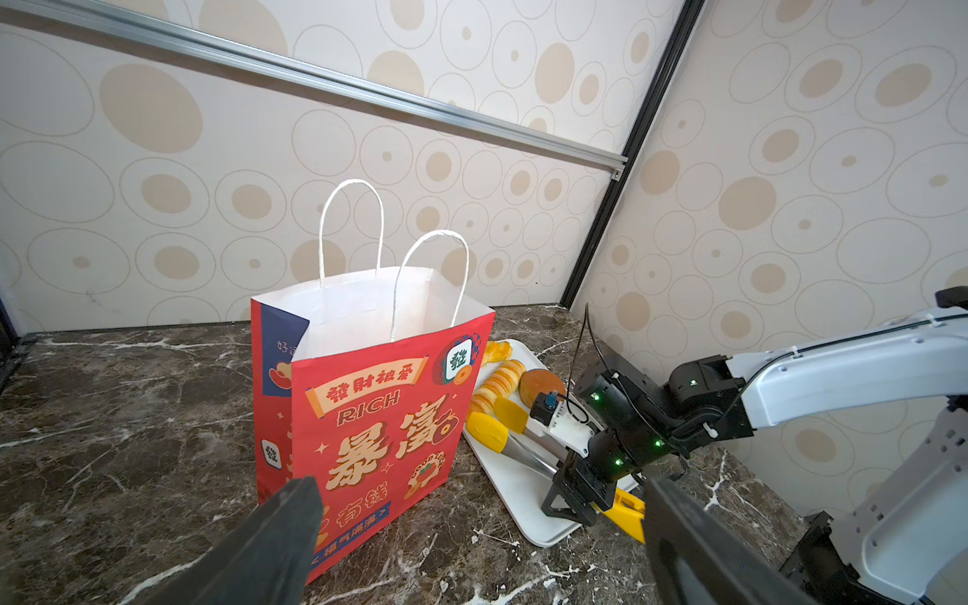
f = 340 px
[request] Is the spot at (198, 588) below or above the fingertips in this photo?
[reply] Below.
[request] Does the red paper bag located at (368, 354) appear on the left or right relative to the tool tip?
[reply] Left.
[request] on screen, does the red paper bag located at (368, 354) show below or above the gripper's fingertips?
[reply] Above.
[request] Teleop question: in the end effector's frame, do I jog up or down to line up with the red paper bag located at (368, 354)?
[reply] Down.
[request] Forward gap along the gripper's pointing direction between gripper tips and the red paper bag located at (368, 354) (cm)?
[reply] 16.1 centimeters.
